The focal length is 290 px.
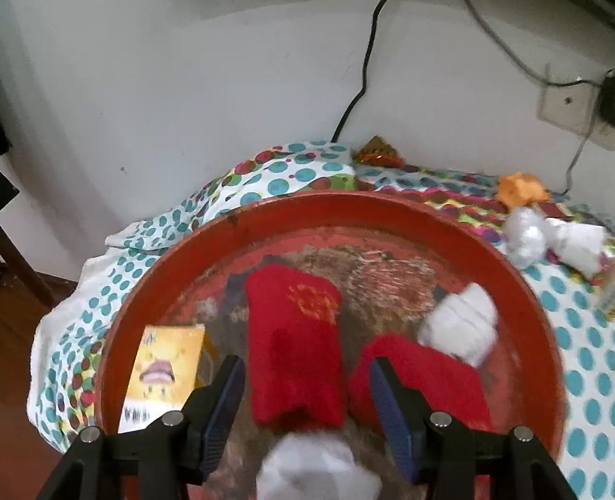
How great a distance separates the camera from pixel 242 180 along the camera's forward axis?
355 millimetres

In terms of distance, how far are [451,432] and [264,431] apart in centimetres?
13.5

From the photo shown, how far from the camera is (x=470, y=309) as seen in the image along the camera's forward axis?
0.580 feet

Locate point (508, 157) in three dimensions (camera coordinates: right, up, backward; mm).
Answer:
(291, 145, -342)

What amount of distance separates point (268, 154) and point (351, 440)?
0.343 meters

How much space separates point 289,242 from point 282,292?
11.1 centimetres

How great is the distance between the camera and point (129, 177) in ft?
1.765

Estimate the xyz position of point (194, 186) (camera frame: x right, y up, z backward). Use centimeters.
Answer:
(-21.4, 12.6, -52.3)

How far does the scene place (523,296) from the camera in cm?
17.8

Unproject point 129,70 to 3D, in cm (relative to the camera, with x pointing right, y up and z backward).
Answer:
(-30.0, 32.0, -36.6)

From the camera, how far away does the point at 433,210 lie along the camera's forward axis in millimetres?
248

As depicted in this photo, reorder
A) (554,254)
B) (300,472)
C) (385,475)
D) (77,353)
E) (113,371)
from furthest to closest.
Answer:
1. (77,353)
2. (554,254)
3. (113,371)
4. (385,475)
5. (300,472)

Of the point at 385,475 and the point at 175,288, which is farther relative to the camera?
the point at 175,288

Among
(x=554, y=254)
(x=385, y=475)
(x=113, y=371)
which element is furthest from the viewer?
(x=554, y=254)

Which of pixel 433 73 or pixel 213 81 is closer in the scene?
pixel 433 73

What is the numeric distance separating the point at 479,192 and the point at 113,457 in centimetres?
42.9

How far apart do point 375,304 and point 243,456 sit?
0.490ft

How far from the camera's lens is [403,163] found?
15.56 inches

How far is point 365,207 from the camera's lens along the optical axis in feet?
0.905

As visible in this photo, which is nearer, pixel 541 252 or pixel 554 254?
pixel 541 252

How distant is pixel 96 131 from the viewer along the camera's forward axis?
462 millimetres

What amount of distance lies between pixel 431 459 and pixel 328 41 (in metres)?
0.410

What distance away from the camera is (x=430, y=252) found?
0.259m
